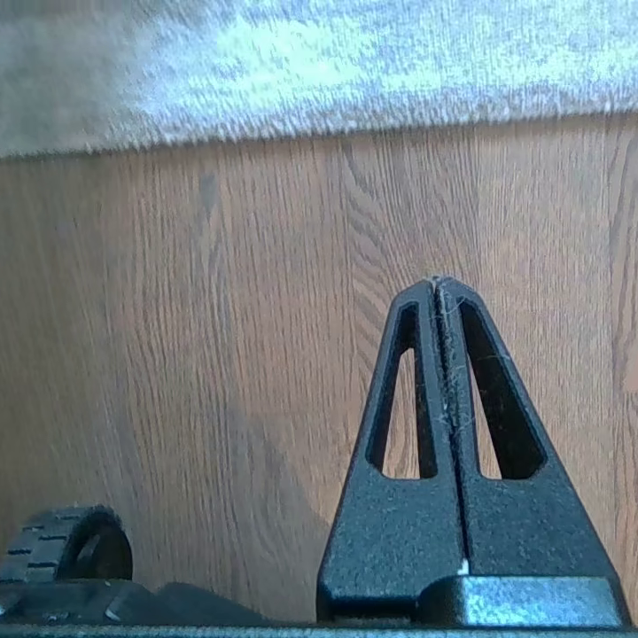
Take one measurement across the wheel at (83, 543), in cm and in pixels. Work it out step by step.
True size ≈ 10.2 cm
Opposite edges: (9, 546), (128, 542)
Apparent size = √((128 − 9)² + (546 − 542)²) = 119 px
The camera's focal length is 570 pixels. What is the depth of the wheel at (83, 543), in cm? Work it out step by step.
Distance = focal length × true size / apparent size = 570 × 10.2 / 119 = 48.9 cm
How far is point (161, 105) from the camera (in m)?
0.53
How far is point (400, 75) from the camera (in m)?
0.52
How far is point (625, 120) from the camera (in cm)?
52.8
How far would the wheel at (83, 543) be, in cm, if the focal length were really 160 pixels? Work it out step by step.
Distance = focal length × true size / apparent size = 160 × 10.2 / 119 = 13.7 cm
